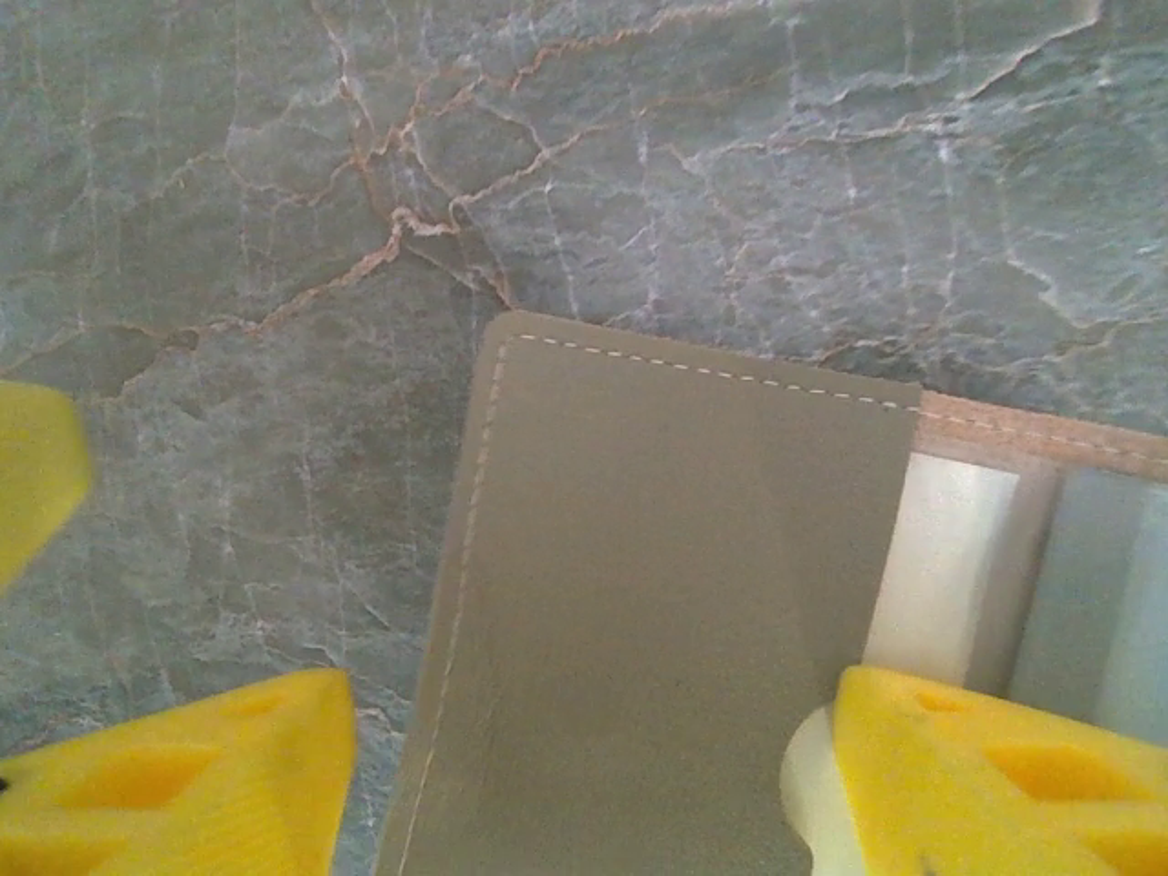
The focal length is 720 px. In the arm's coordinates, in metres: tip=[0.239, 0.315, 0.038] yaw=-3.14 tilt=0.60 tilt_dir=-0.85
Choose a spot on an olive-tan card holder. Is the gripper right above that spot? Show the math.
Olive-tan card holder: at (676, 604)
Where the gripper would land: (594, 700)
Error right in the image: about 0.011 m
Error up in the image: about 0.013 m
Image right, in the arm's axes = (cos(yaw), sin(yaw)) = (cos(-3.14), sin(-3.14)) = (-1.000, -0.002)
Image up, in the arm's axes = (-sin(yaw), cos(yaw)) = (0.002, -1.000)
Move = error right * image right + error up * image up = 0.011 * (-1.000, -0.002) + 0.013 * (0.002, -1.000) = (-0.011, -0.013) m
Goal = tip + move = (0.239, 0.315) + (-0.011, -0.013) = (0.228, 0.302) m
Distance to move = sqrt((-0.011)^2 + (-0.013)^2) = 0.017 m
Lined up (within 0.02 m)? 0.017 < 0.02, so yes
